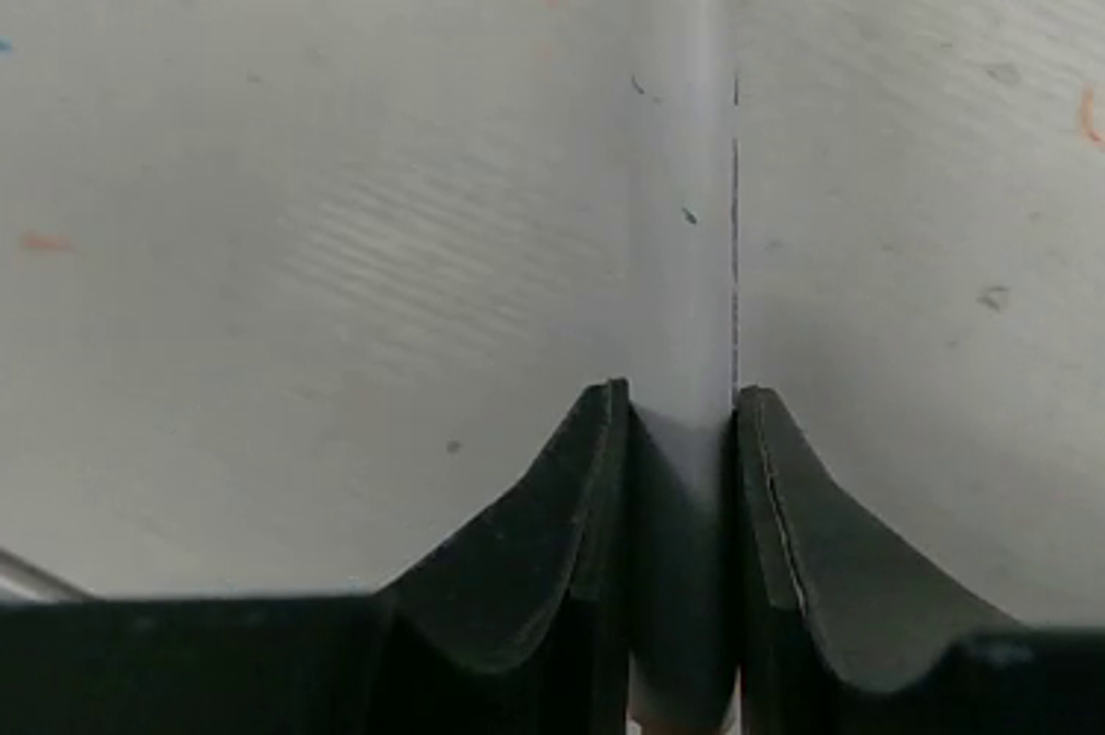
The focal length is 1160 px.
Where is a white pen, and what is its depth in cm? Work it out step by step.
Position in the image: (680, 318)
Endpoints: (630, 288), (733, 288)
Apparent size = 733 - 630 = 103 px
Actual size ≈ 1.2 cm
Depth = focal length · actual size / apparent size = 1160 · 1.2 / 103 = 13.5 cm
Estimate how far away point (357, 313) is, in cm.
20.3
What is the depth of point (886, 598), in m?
0.08
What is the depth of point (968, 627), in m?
0.08
